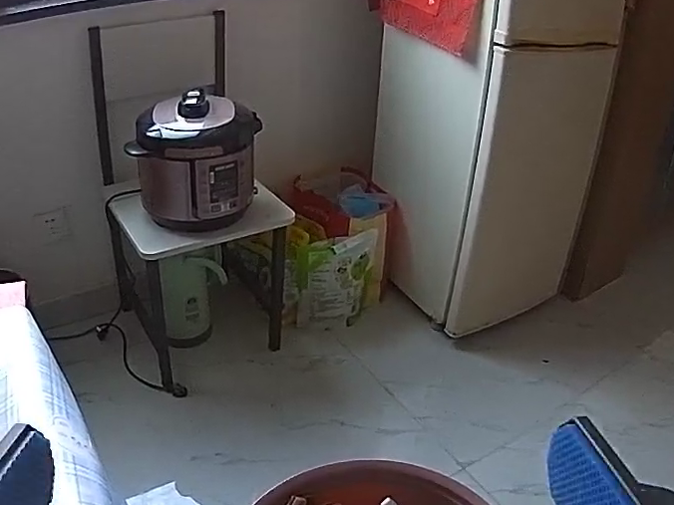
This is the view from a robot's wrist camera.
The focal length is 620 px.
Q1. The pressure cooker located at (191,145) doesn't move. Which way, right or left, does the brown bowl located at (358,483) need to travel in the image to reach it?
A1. left

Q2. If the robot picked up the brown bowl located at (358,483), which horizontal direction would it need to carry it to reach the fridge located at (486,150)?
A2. right

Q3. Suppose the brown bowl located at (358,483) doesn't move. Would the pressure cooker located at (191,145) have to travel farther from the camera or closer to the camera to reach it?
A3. closer

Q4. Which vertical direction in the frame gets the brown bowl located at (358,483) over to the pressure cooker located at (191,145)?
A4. up

